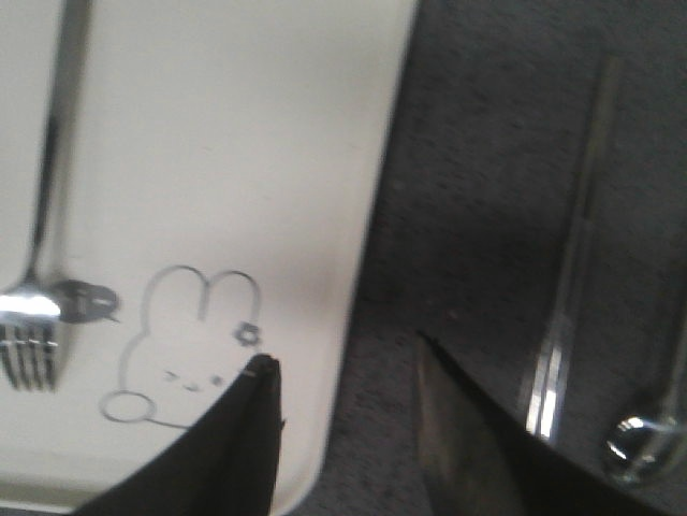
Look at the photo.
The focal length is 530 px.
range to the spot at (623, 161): 24.1 cm.
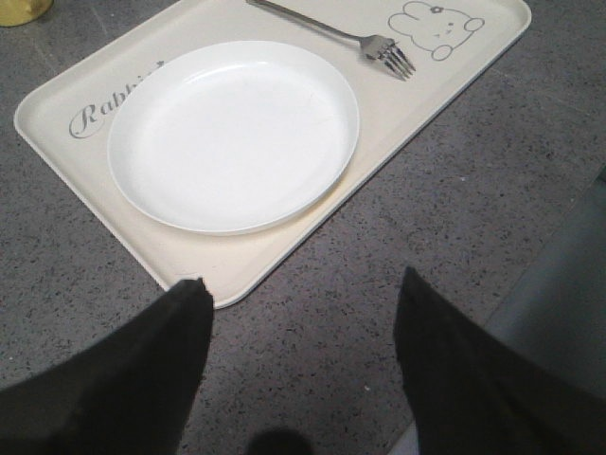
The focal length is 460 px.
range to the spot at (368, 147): 34.4 cm.
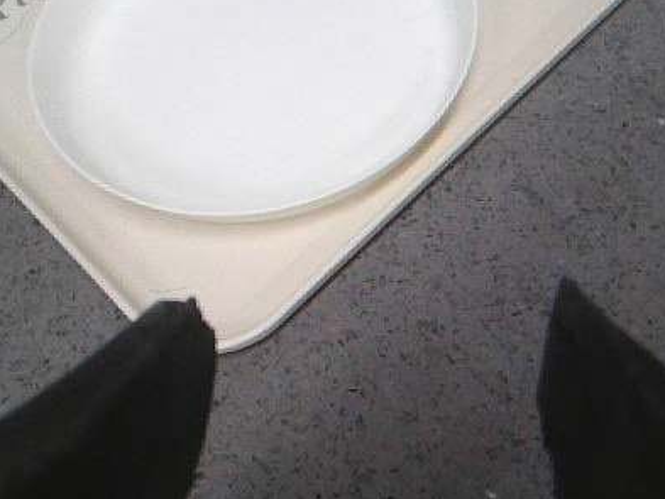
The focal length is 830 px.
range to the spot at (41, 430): 8.3 cm.
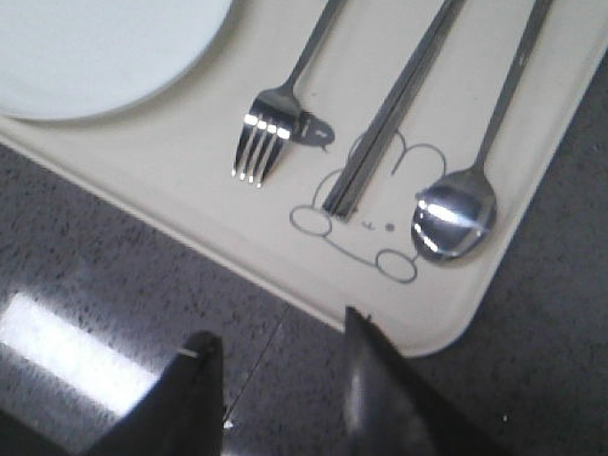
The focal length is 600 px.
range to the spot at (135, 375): 28.0 cm.
